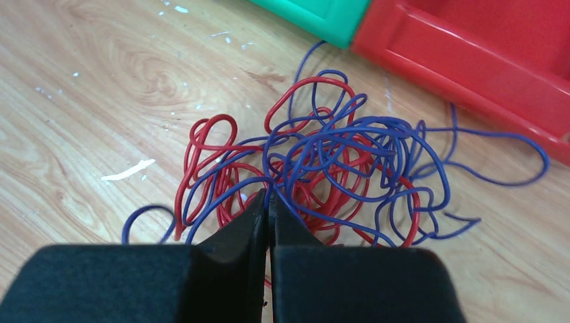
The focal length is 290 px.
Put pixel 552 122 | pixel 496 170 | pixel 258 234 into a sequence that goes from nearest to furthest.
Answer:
pixel 258 234 → pixel 552 122 → pixel 496 170

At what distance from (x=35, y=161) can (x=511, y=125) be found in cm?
26.2

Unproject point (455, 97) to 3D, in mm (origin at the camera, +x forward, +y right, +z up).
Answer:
(137, 83, 30)

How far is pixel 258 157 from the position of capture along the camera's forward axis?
0.166m

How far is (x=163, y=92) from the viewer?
17.7 cm

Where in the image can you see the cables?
(322, 161)

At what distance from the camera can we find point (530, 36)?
0.539ft

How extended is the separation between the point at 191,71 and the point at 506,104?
167mm

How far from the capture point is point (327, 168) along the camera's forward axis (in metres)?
0.145

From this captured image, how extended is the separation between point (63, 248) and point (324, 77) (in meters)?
0.149

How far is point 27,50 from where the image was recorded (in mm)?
186

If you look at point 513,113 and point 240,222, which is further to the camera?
point 513,113

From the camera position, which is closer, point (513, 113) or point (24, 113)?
point (513, 113)

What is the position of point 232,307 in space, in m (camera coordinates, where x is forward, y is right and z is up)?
(0.055, -0.010, -0.028)

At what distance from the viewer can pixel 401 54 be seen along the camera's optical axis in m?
0.134

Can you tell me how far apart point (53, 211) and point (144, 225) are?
0.191ft

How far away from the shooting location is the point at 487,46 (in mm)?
122

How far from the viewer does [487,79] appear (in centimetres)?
12.7
